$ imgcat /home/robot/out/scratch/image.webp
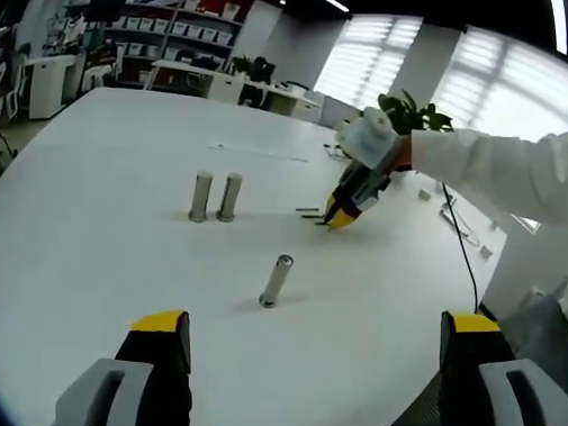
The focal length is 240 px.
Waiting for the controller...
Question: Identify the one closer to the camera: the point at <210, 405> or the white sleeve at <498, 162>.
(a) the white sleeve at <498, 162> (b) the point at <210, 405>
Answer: (b)

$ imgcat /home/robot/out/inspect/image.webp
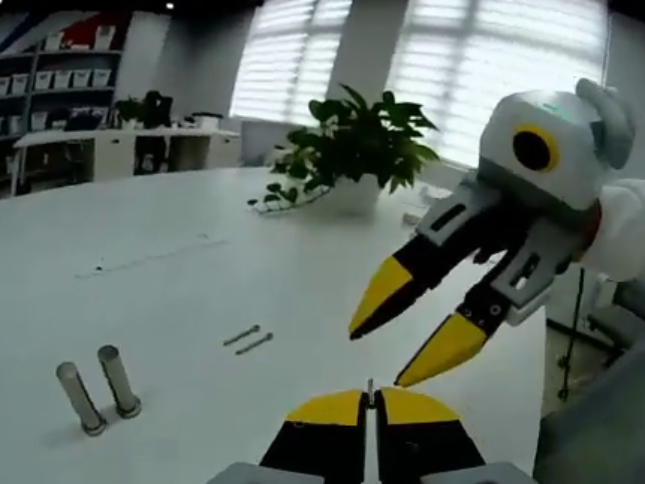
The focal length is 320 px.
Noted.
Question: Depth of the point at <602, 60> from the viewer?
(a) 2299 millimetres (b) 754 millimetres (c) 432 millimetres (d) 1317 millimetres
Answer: (d)

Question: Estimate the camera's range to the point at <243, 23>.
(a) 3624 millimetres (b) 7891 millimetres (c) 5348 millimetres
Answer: (a)

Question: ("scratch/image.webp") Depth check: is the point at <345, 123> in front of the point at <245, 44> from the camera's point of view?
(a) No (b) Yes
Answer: (b)

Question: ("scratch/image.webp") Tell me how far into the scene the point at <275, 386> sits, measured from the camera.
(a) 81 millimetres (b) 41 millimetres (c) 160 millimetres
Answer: (c)

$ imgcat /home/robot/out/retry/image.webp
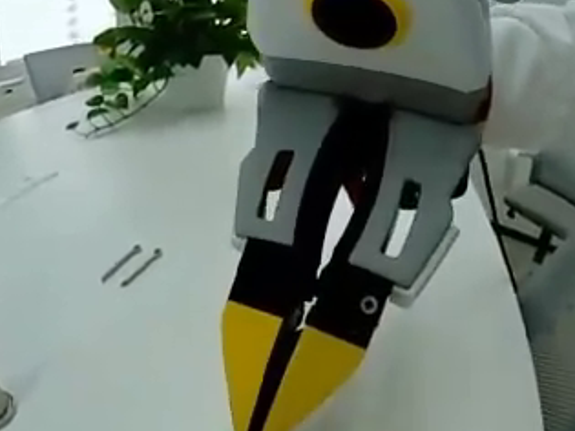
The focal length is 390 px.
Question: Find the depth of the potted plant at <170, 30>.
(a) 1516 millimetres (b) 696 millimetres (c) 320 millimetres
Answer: (b)

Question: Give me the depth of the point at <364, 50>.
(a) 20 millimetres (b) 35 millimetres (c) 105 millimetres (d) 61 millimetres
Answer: (c)

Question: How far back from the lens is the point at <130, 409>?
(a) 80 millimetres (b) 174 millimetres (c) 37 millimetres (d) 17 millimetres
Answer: (b)

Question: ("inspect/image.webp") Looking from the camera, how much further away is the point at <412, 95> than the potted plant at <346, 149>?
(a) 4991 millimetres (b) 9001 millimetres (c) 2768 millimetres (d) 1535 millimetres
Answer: (d)

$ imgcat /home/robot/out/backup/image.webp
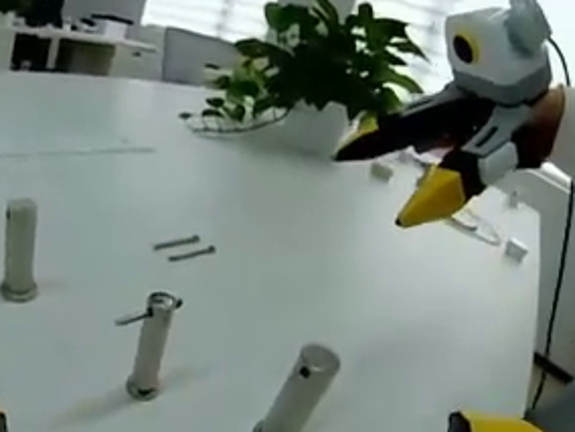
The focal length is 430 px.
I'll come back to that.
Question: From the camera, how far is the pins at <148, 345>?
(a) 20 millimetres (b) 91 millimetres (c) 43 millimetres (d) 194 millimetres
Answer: (d)

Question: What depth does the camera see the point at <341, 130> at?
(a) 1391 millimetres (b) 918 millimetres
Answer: (b)

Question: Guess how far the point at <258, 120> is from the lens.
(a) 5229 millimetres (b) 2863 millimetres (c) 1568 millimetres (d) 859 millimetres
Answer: (d)

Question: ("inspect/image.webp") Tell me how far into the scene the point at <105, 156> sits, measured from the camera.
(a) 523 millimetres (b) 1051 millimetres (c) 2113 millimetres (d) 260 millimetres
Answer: (c)

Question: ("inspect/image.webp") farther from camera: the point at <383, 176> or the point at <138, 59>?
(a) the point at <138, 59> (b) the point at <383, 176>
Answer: (a)

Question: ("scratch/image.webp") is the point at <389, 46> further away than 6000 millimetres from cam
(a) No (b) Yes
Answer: (a)

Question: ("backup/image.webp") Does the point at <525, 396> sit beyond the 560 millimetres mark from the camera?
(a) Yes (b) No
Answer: (b)

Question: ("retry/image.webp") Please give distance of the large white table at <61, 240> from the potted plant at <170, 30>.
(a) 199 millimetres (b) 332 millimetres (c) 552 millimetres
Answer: (c)

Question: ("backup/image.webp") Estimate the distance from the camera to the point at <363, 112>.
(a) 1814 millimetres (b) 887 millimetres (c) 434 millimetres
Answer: (b)

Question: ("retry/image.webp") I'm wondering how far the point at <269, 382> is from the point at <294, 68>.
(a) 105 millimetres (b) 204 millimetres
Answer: (a)

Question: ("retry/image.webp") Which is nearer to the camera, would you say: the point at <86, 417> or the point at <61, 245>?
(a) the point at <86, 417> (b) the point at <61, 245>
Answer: (a)

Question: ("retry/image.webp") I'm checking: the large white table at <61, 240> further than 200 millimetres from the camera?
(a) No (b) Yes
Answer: (b)

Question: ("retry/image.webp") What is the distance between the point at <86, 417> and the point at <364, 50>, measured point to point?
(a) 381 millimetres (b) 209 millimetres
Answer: (b)

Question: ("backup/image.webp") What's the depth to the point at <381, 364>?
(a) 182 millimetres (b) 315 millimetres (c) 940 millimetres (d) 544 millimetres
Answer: (b)

